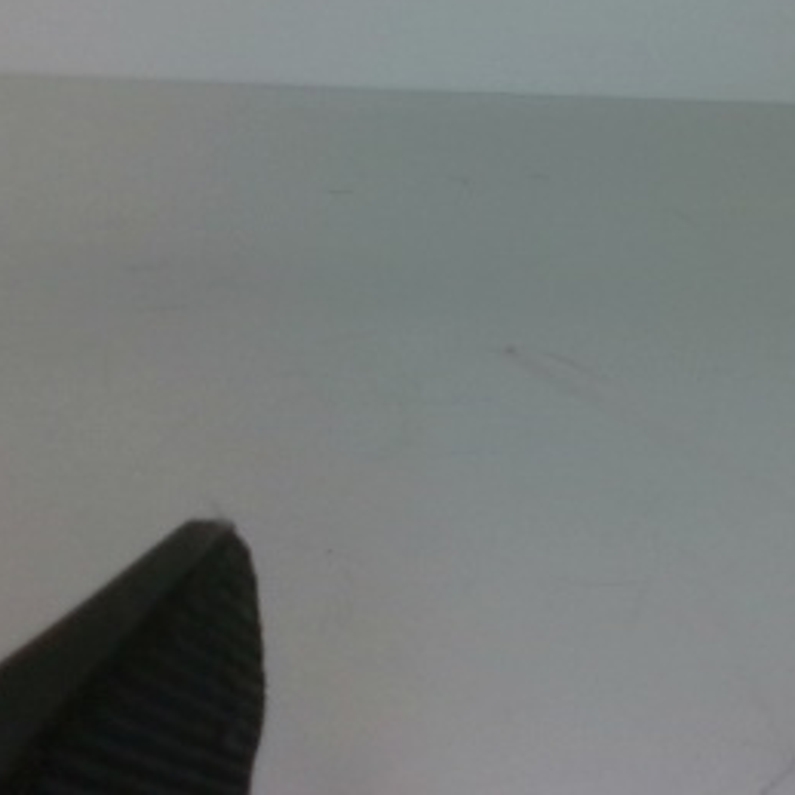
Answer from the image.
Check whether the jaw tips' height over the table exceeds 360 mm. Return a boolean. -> False.
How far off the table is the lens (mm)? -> Approximately 238 mm.
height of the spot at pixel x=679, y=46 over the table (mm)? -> Approximately 32 mm.
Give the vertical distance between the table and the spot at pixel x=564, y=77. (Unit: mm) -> Approximately 16 mm.
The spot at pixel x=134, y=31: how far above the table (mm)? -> Approximately 34 mm.
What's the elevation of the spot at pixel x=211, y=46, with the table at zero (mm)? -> Approximately 27 mm.
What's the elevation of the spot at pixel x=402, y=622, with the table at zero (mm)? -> Approximately 0 mm.
